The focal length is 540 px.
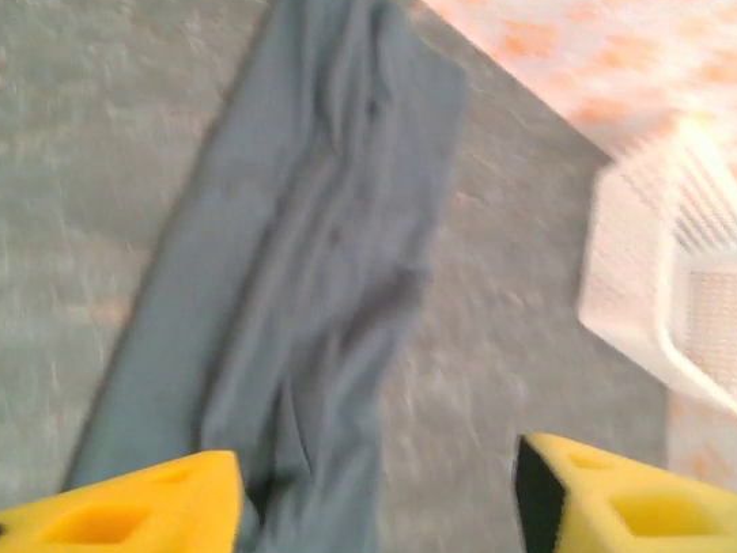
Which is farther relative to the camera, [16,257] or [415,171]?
[415,171]

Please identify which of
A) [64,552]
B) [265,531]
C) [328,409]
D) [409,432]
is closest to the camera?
[64,552]

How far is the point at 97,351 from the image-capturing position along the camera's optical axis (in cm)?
27.0

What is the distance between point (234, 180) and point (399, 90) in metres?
0.168

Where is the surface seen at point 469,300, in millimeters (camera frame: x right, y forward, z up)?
(87, 461, -21)

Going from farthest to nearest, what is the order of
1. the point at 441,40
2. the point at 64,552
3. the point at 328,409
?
the point at 441,40
the point at 328,409
the point at 64,552

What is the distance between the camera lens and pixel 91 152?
0.272 meters

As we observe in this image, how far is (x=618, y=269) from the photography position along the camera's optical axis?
0.550 meters

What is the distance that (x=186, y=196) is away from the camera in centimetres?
30.3

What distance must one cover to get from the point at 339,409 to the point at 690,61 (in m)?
0.439

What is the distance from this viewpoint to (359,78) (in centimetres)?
39.3

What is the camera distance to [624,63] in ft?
1.626

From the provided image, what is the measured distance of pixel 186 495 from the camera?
74 millimetres

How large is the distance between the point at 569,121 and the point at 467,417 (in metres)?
0.352

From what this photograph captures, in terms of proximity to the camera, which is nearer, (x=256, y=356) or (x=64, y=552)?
(x=64, y=552)

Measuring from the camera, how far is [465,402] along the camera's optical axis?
45.2cm

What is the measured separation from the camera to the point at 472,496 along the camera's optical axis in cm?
45.1

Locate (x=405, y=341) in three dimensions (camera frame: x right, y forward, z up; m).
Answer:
(0.029, 0.410, -0.050)

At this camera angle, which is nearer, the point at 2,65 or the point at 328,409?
the point at 2,65

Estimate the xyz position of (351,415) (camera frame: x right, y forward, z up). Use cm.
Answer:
(-1.2, 37.3, -9.6)

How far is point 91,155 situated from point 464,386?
12.80 inches

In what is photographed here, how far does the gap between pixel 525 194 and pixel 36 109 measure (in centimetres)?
41.5

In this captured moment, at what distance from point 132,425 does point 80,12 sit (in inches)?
8.50
